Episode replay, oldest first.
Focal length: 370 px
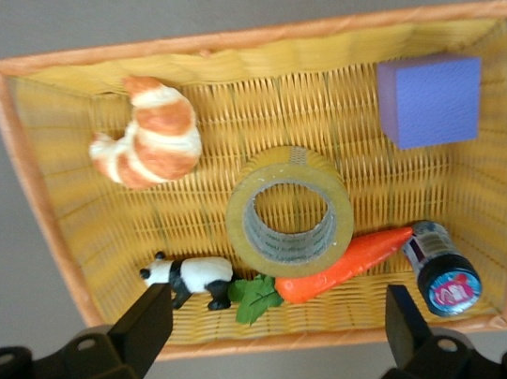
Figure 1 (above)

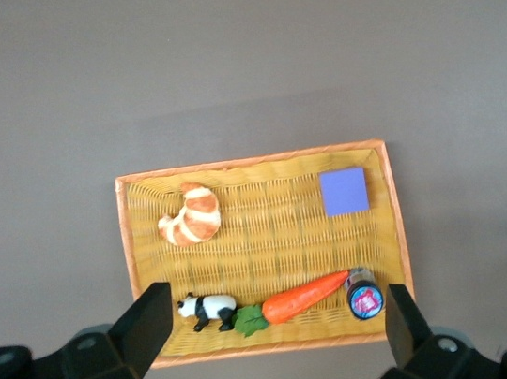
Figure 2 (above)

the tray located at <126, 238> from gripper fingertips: 44 cm.
